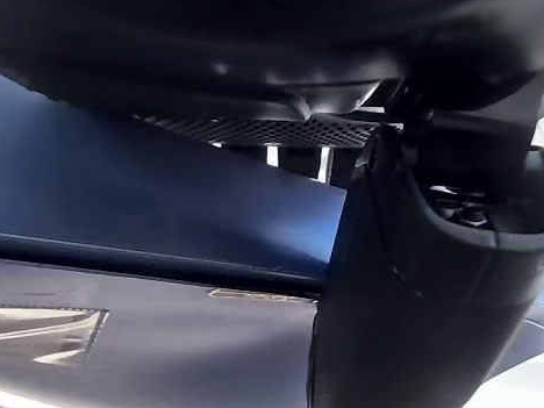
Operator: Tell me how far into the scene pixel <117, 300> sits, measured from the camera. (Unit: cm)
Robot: 7.8 centimeters
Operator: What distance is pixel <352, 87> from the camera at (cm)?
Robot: 5.2 centimeters
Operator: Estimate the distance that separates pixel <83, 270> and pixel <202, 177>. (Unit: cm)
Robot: 3.3 centimeters
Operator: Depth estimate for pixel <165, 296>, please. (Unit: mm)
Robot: 78 millimeters
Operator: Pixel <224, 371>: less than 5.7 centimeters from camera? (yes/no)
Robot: no
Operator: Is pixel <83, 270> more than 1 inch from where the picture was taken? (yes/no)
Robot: yes
